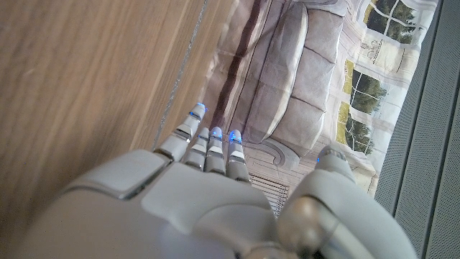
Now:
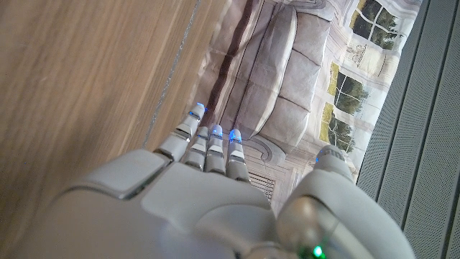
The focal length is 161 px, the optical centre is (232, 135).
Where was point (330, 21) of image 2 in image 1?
[343, 17]
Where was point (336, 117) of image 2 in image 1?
[352, 117]
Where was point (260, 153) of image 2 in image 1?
[272, 157]
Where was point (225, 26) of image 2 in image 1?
[233, 27]
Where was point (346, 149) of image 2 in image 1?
[365, 151]
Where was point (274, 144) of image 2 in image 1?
[288, 147]
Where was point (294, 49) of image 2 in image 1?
[306, 47]
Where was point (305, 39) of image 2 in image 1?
[318, 36]
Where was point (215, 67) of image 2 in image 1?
[223, 69]
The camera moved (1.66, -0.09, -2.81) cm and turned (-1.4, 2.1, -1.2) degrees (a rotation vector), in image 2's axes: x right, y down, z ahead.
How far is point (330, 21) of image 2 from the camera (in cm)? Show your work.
Match in image 1: (343, 17)
Lens distortion: small, but non-square pixels can throw off triangulation
Estimated depth ≈ 66.4 cm
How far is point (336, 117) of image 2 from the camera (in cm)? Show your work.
Match in image 1: (352, 117)
Lens distortion: small
Corrected for the turn = (352, 117) rotated by (1.4, -2.1, 1.2) degrees = (344, 116)
Shift in x = 344 − 336 = 8 px, too small to triangulate
Estimated depth ≈ 73.0 cm
